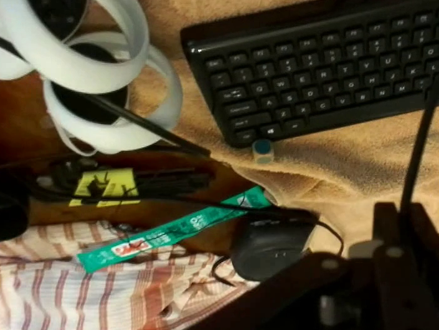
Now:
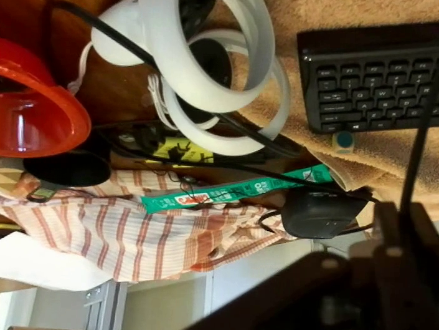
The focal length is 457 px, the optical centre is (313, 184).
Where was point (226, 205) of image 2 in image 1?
[171, 254]
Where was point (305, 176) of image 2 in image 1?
[240, 202]
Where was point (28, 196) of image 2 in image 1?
out of view
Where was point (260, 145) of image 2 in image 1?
[149, 135]
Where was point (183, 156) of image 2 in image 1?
[104, 192]
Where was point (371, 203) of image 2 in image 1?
[318, 226]
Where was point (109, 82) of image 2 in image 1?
[10, 114]
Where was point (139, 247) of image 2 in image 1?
[80, 311]
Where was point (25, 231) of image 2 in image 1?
out of view
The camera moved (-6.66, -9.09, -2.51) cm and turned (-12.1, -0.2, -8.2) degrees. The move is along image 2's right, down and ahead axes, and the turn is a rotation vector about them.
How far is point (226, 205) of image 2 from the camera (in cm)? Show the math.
Same point in image 1: (171, 254)
Lens distortion: small
Without the rotation = (171, 254) rotated by (12.1, 0.2, 8.2) degrees = (172, 137)
Shift in y = 137 − 205 = -68 px
Pixels from centre = 137 − 184 = -47 px
Depth = (focal length × move down − pixels from centre × move ahead) / shift = (457 × (-9.09) − (-47) × (-2.51)) / (-68) = (-4154.13 − 117.97) / (-68) = -4272.1 / (-68) = 62.8 cm
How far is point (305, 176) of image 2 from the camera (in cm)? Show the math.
Same point in image 1: (240, 202)
Lens distortion: small
Without the rotation = (240, 202) rotated by (12.1, 0.2, 8.2) degrees = (246, 94)
Shift in y = 94 − 176 = -82 px
Pixels from centre = 94 − 184 = -90 px
Depth = (focal length × move down − pixels from centre × move ahead) / shift = (457 × (-9.09) − (-90) × (-2.51)) / (-82) = (-4154.13 − 225.9) / (-82) = -4380.03 / (-82) = 53.4 cm
